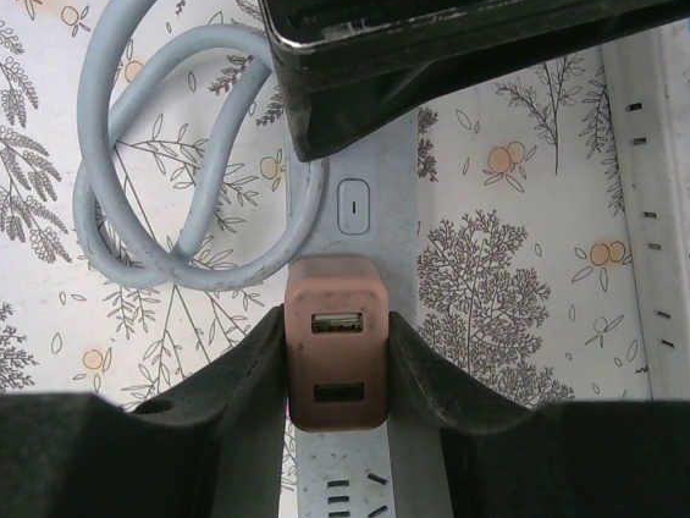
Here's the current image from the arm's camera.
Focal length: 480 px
The camera is separated from the pale power strip near (370,231) by 161 millimeters.
The depth of the pink plug near (338,370) is 121 millimeters.
The direct distance between the pink plug near (338,370) and the pale power strip near (370,231) works out to 56 millimeters.
